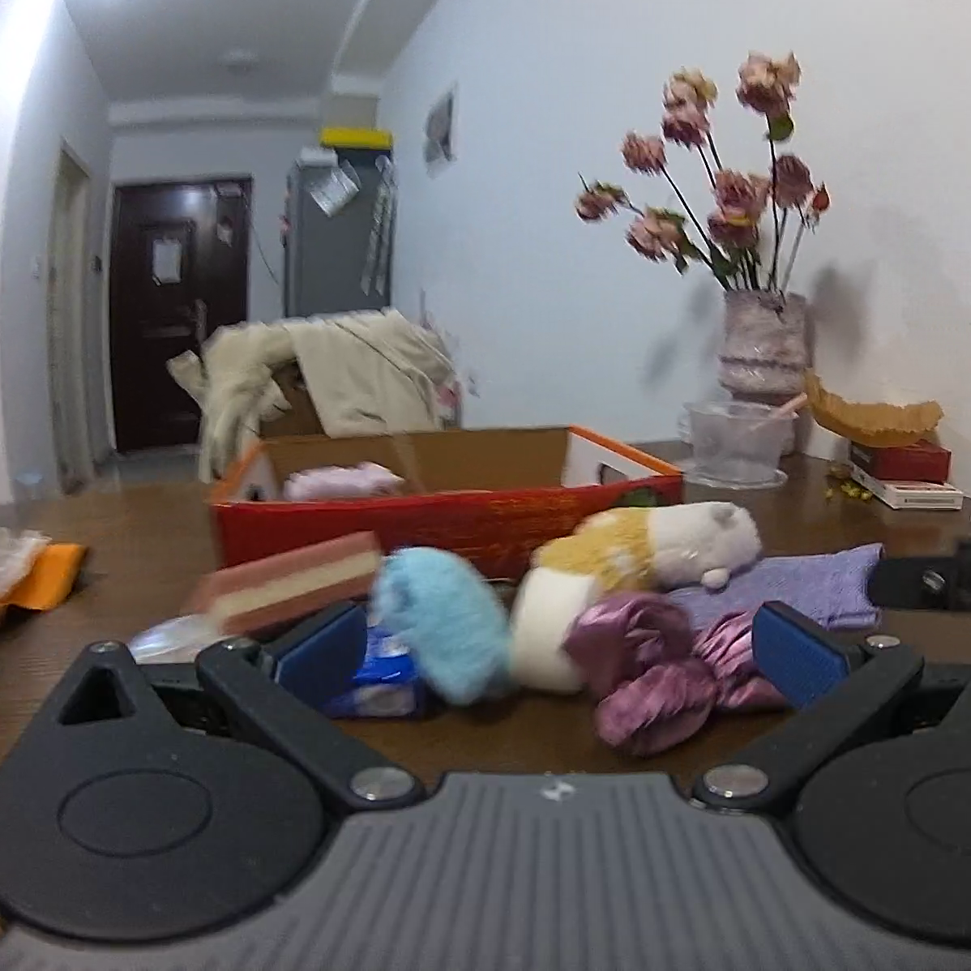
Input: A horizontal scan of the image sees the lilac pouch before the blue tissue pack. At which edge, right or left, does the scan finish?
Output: Left
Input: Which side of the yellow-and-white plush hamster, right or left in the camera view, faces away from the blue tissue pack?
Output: Right
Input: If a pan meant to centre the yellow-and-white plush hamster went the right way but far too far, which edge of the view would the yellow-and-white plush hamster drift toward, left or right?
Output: Left
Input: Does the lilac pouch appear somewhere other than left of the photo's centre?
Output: Yes
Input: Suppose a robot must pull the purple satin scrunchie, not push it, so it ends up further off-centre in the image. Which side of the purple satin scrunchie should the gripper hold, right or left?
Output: Right
